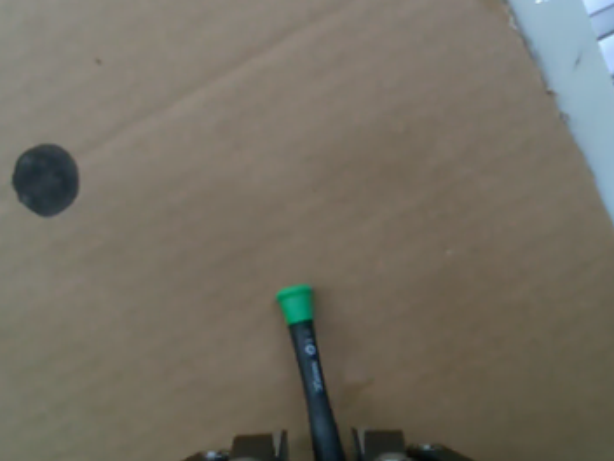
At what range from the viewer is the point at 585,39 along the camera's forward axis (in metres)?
0.257

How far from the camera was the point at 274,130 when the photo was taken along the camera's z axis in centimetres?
25.3

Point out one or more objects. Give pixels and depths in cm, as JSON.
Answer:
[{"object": "thin black stick", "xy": [311, 378], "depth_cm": 22.3}]

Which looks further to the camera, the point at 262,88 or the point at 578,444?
the point at 578,444

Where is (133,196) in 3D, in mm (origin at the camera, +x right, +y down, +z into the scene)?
(-56, -11, 256)

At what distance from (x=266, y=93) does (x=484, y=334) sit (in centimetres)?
11.0

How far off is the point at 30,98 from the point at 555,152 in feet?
0.557

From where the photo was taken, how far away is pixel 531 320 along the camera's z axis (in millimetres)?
270

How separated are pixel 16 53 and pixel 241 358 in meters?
0.121

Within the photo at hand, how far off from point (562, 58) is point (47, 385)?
0.665 feet

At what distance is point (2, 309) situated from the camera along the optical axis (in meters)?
0.262

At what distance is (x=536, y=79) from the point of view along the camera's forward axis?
25.5 cm

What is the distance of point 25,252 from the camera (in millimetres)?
259

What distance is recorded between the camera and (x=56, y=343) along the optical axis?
26.5 cm

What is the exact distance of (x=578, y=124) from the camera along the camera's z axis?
0.858 ft

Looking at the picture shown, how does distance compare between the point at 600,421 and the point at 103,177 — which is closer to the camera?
the point at 103,177

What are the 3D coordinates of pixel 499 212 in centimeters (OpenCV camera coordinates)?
(6.5, -0.6, 26.2)
